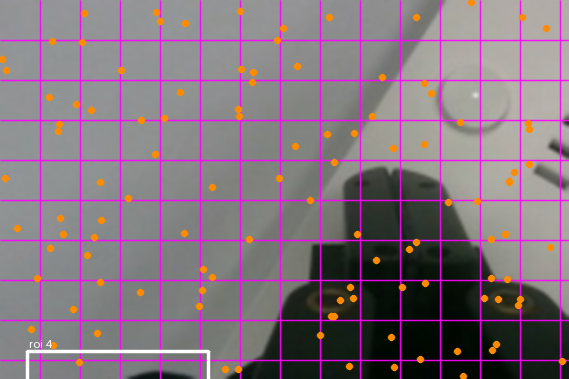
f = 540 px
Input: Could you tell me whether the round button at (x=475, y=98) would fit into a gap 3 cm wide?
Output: Yes.
